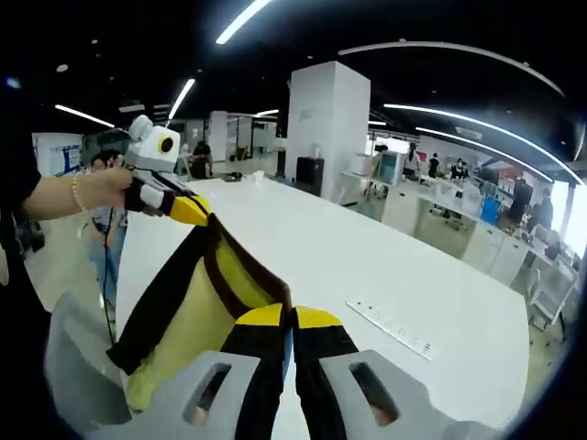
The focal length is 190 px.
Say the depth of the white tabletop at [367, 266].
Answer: 0.61 meters
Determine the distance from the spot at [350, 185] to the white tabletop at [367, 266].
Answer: 2.80 meters
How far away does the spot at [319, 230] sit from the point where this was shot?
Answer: 0.85 meters
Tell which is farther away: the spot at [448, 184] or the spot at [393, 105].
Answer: the spot at [393, 105]
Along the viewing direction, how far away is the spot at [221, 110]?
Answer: 5.20 meters
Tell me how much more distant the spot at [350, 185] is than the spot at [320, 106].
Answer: 0.61 meters
